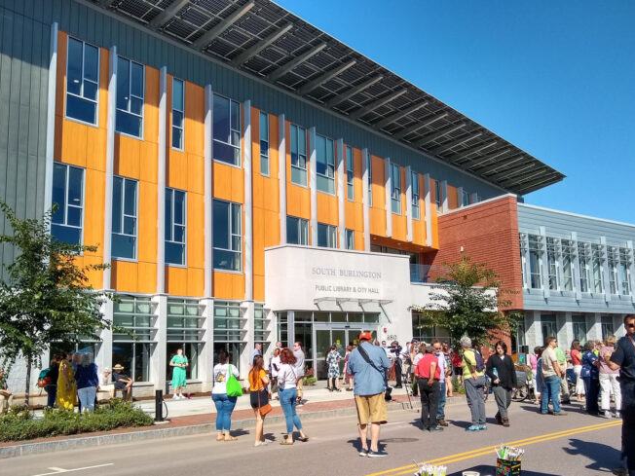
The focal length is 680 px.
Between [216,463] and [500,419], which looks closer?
[216,463]

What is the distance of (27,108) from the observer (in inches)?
845

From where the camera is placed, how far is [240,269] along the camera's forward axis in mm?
27547

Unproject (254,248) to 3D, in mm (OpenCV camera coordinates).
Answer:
(-2616, 446, 28172)

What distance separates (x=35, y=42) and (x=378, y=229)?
1930 cm

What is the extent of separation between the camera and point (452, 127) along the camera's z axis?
38.0 metres

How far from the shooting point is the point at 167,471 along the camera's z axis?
32.1 ft

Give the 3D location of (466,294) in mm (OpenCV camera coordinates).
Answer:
(5685, 2162, 25891)

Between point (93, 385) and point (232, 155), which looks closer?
point (93, 385)

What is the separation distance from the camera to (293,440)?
12602 mm

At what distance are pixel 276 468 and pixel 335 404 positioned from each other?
9900 mm

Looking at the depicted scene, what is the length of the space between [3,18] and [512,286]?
2720 centimetres

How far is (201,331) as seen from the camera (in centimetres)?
2541

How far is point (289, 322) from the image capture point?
89.3 feet

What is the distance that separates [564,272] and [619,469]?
3348cm

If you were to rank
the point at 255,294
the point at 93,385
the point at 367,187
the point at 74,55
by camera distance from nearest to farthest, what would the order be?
the point at 93,385 → the point at 74,55 → the point at 255,294 → the point at 367,187

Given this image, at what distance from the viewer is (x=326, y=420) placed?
56.0ft

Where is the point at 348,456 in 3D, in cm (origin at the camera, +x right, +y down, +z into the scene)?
(48, 340, 1054)

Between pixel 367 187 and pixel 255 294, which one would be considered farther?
pixel 367 187

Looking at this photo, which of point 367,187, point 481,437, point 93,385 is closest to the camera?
point 481,437

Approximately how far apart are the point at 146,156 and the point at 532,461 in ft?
62.6

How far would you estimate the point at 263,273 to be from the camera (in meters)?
28.4

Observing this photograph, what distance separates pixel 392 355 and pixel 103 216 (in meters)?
11.2
